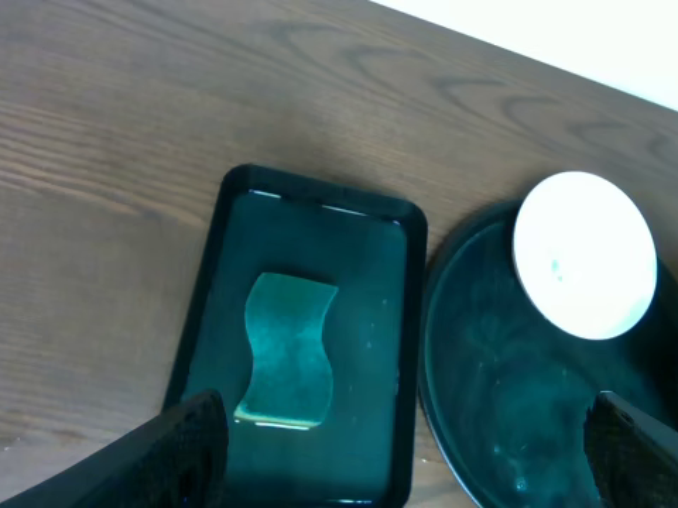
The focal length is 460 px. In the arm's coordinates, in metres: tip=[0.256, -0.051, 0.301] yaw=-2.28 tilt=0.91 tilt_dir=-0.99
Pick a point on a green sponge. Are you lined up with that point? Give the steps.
Green sponge: at (286, 401)
Spot straight below the gripper: (272, 441)
Gap right in the picture ~ 0.004 m
Gap up in the picture ~ 0.029 m
Picture right, in the arm's axes = (cos(yaw), sin(yaw)) = (cos(-2.28), sin(-2.28)) = (-0.651, -0.759)
Picture up, in the arm's axes = (-sin(yaw), cos(yaw)) = (0.759, -0.651)
Move = gap right * picture right + gap up * picture up = 0.004 * (-0.651, -0.759) + 0.029 * (0.759, -0.651) = (0.019, -0.022) m
New position = tip + move = (0.256, -0.051) + (0.019, -0.022) = (0.275, -0.073) m
Distance to move = sqrt(0.019**2 + (-0.022)**2) = 0.029 m
Lined up (within 0.02 m)? 0.029 >= 0.02, so no
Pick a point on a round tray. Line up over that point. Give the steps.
Round tray: at (514, 376)
Spot straight below the gripper: (272, 441)
Gap right in the picture ~ 0.223 m
Gap up in the picture ~ 0.062 m
Picture right, in the arm's axes = (cos(yaw), sin(yaw)) = (cos(-2.28), sin(-2.28)) = (-0.651, -0.759)
Picture up, in the arm's axes = (-sin(yaw), cos(yaw)) = (0.759, -0.651)
Move = gap right * picture right + gap up * picture up = 0.223 * (-0.651, -0.759) + 0.062 * (0.759, -0.651) = (-0.098, -0.210) m
New position = tip + move = (0.256, -0.051) + (-0.098, -0.210) = (0.158, -0.261) m
Distance to move = sqrt((-0.098)**2 + (-0.210)**2) = 0.232 m
Already lined up (within 0.02 m)? 0.232 >= 0.02, so no
